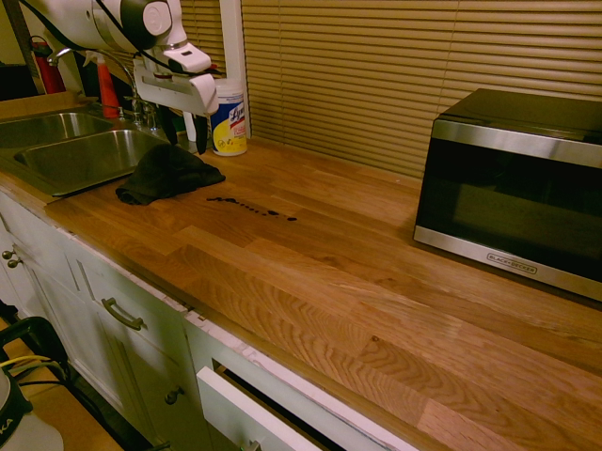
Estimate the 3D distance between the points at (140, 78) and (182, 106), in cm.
11.4
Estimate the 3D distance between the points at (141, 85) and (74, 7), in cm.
21.5
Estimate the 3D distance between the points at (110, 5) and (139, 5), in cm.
3.9
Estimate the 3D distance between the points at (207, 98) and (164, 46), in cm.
10.8
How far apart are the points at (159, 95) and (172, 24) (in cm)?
16.6
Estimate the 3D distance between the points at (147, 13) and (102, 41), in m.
0.085
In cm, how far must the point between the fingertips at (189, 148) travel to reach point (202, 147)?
5.2
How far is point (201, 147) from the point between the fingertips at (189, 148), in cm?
5.3
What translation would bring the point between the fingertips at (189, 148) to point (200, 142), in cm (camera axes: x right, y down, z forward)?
3.8, -0.4, -4.8
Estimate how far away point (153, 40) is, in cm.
58.2
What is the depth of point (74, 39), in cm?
58.2
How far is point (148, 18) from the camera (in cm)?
55.9
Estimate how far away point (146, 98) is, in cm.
77.2
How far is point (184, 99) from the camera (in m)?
0.708
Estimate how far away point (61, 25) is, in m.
0.564
